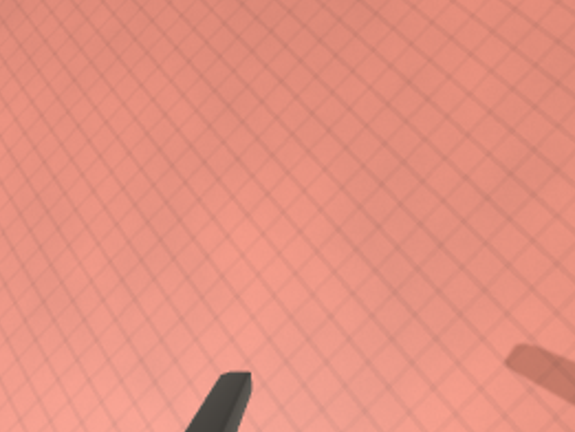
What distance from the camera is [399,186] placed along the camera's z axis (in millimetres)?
205

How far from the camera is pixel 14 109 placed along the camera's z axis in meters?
0.304

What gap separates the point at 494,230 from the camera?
7.29 inches

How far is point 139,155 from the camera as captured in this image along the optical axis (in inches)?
10.31

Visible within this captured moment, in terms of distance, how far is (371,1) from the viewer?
0.231 metres

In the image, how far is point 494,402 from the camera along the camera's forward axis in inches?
6.75

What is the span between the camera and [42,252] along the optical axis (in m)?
0.271

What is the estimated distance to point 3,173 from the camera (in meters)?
0.295
